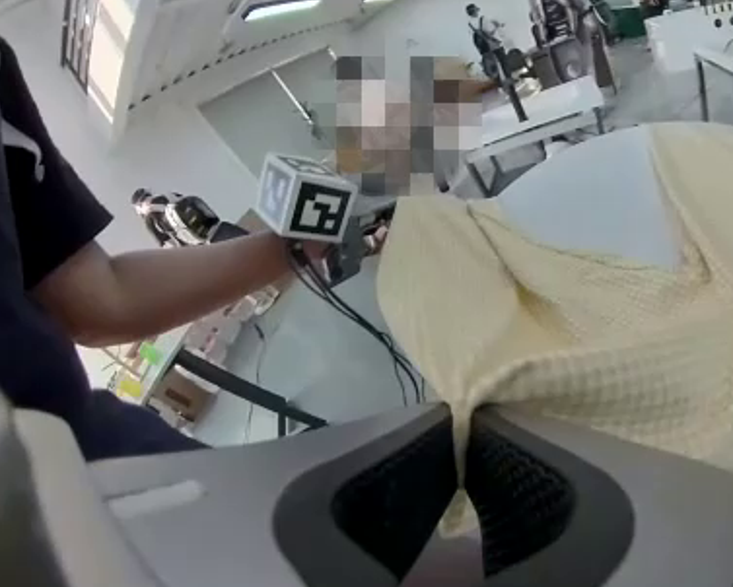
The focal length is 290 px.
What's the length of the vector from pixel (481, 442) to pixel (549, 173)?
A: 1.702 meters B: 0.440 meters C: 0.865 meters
B
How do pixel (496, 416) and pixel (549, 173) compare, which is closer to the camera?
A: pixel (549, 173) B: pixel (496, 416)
B
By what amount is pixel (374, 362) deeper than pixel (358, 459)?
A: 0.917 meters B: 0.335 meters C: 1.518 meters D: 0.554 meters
C
